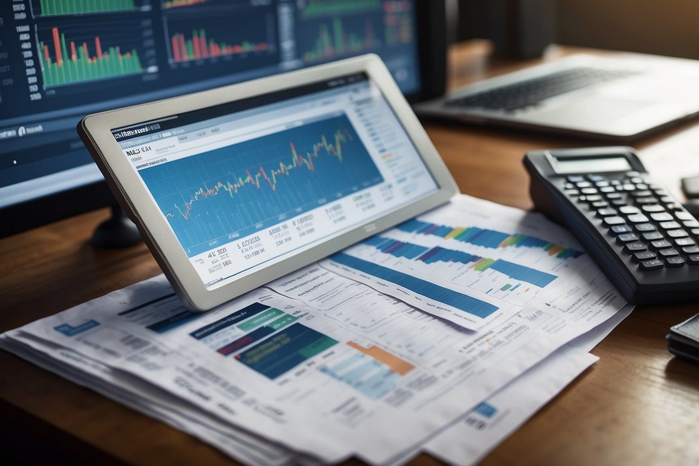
The tablet @ <267, 175> vs the laptop keyboard @ <537, 88>, which is nearer the lens?
tablet
I need the depth offset of the laptop @ <591, 97> relative to the point at <353, 107>, please. In centimetres, please. Leave out the unit.
30.0
I'd like the distance from the camera to the calculator @ <630, 225>. In centimetres, please. Leave out the unit.
75.9
Tell me the distance between the camera and the point at <21, 190>. In centimetres, please. Leave out the unit.
74.8
What's the range from the camera to the point at <645, 236> (centimetres)? Leave out the unit.
74.2
How far does the camera sit from the point at <370, 236> (centimetres)? Leave out the unit.
79.4
